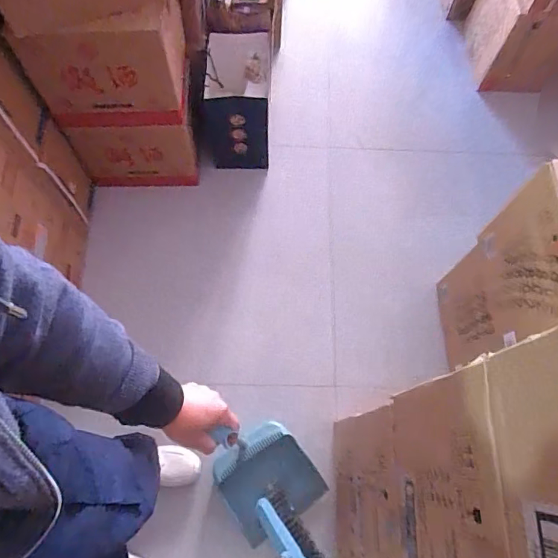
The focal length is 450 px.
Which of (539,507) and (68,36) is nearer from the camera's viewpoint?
(539,507)

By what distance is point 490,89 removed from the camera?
1673 mm

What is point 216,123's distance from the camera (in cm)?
130.6

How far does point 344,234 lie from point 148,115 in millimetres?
736

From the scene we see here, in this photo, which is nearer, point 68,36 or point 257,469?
point 68,36

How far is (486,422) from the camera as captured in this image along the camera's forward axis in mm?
374

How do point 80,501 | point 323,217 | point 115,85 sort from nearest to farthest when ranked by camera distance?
point 80,501 → point 115,85 → point 323,217

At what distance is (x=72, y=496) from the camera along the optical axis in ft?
1.64

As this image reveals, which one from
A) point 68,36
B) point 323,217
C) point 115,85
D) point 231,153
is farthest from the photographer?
point 323,217

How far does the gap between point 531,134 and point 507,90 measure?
0.23m

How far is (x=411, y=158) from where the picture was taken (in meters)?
1.58

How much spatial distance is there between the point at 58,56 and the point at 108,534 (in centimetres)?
93.8

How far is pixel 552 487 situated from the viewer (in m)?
0.29

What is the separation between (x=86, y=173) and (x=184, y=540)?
1026mm

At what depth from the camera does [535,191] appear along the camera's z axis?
0.87 m

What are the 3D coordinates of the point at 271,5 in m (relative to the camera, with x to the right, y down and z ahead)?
(-0.021, -0.775, 1.279)

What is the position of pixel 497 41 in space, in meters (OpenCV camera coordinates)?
(0.763, -0.830, 1.575)

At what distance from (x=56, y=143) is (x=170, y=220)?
508 millimetres

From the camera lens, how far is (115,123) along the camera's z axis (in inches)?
46.00

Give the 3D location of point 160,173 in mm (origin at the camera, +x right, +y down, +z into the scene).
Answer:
(-350, -312, 1331)

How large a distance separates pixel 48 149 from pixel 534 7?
1.51 m

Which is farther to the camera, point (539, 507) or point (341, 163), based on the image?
point (341, 163)

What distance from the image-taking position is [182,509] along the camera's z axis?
1.10m
